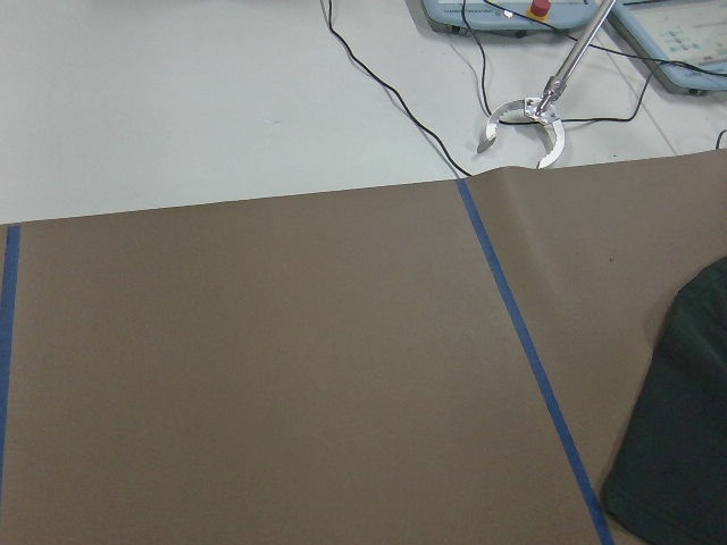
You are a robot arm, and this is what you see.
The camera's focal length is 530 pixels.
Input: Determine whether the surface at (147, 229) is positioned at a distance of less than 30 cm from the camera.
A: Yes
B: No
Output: B
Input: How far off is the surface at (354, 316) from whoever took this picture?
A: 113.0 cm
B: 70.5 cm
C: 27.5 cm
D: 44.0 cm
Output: D
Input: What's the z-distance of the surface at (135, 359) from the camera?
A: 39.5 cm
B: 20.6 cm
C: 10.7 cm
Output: A
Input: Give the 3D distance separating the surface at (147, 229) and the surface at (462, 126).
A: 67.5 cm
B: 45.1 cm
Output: B
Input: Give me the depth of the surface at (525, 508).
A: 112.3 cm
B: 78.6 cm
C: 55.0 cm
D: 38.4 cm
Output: D
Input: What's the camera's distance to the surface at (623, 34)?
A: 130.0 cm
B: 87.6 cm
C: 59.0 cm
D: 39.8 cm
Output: B
